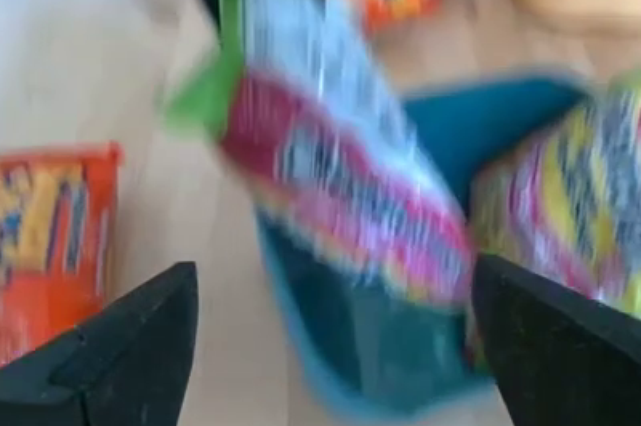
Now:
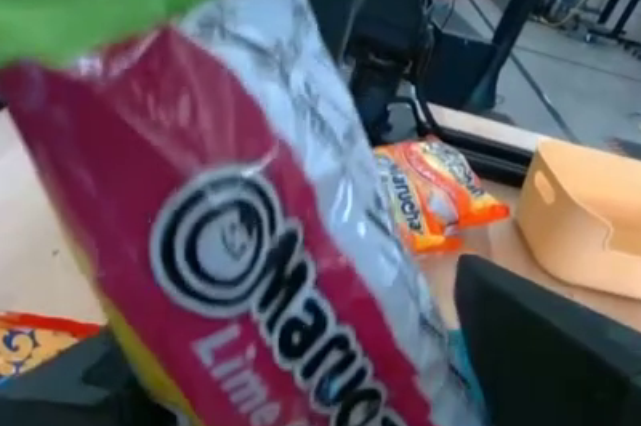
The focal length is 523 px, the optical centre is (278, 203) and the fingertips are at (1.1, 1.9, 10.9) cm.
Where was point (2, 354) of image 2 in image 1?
[5, 196]
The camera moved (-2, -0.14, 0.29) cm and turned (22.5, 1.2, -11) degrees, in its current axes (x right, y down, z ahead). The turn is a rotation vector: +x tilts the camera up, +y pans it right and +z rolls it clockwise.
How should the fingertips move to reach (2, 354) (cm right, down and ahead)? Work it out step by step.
Match in image 1: (5, 196)
Lens distortion: small
Corrected for the turn = (5, 196) rotated by (-22.5, -1.2, 11) degrees = (-38, 352)
Shift in x = -38 − 2 = -40 px
Pixels from centre = -38 − 278 = -316 px
Depth = (focal length × move right − pixels from centre × move ahead) / shift = (523 × (-2) − (-316) × 0.29) / (-40) = (-1046 − (-91.64)) / (-40) = -954.36 / (-40) = 23.9 cm
Right of the camera ≈ -12.8 cm
Down from the camera ≈ 7.0 cm
From the fingertips = (right, down, depth) − fingertips = (-12.8, 7.0, 23.9) − (1.1, 1.9, 10.9) = (-13.9, 5.1, 13.0) cm
Between the fingers? no
